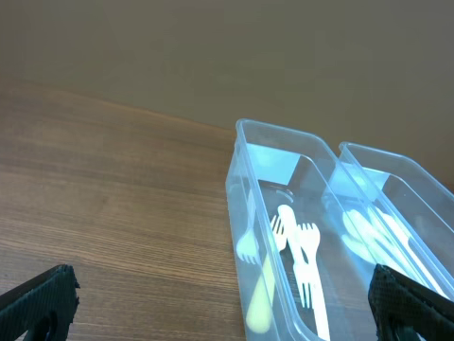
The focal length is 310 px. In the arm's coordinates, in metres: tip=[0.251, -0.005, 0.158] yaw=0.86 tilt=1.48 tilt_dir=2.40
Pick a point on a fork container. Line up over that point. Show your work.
Fork container: at (305, 180)
Going straight down, the gripper lands: below the image
Error right in the image: about 0.171 m
Error up in the image: about 0.342 m
Image right, in the arm's axes = (cos(yaw), sin(yaw)) = (cos(0.86), sin(0.86)) = (0.652, 0.758)
Image up, in the arm's axes = (-sin(yaw), cos(yaw)) = (-0.758, 0.652)
Move = error right * image right + error up * image up = 0.171 * (0.652, 0.758) + 0.342 * (-0.758, 0.652) = (-0.148, 0.353) m
Goal = tip + move = (0.251, -0.005) + (-0.148, 0.353) = (0.103, 0.348) m
Length of the move = sqrt((-0.148)^2 + 0.353^2) = 0.383 m
Already lined up (within 0.02 m)? 0.383 >= 0.02, so no
